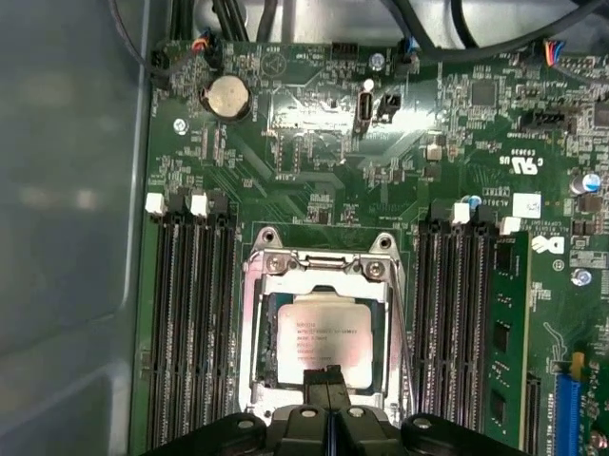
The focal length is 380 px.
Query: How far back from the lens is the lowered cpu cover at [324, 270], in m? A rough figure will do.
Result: 0.17 meters
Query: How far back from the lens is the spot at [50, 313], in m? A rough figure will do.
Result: 0.13 meters
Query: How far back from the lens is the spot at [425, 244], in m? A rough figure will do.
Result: 0.18 meters
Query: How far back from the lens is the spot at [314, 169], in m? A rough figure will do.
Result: 0.18 meters
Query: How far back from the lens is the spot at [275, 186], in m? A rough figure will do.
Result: 0.18 meters
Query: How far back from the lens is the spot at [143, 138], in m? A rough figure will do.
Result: 0.18 meters
